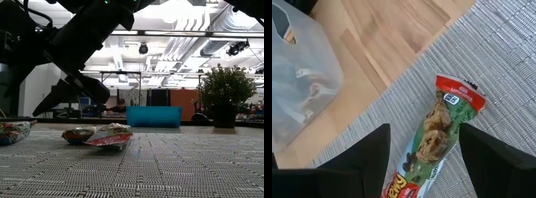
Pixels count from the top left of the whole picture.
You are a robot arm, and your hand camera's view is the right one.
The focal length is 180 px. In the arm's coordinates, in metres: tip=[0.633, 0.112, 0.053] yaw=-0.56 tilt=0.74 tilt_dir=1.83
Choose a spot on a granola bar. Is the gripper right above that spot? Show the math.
Granola bar: at (441, 129)
Where the gripper would land: (440, 128)
Error right in the image ≈ 0.001 m
Error up in the image ≈ -0.001 m
Image right, in the arm's axes = (cos(yaw), sin(yaw)) = (cos(-0.56), sin(-0.56)) = (0.847, -0.531)
Image up, in the arm's axes = (-sin(yaw), cos(yaw)) = (0.531, 0.847)
Move = error right × image right + error up × image up = 0.001 × (0.847, -0.531) + (-0.001) × (0.531, 0.847) = (0.000, -0.001) m
New position = tip + move = (0.633, 0.112) + (0.000, -0.001) = (0.633, 0.111) m
Length of the move = √(0.000² + (-0.001)²) = 0.001 m
Lined up (within 0.02 m)? 0.001 < 0.02, so yes
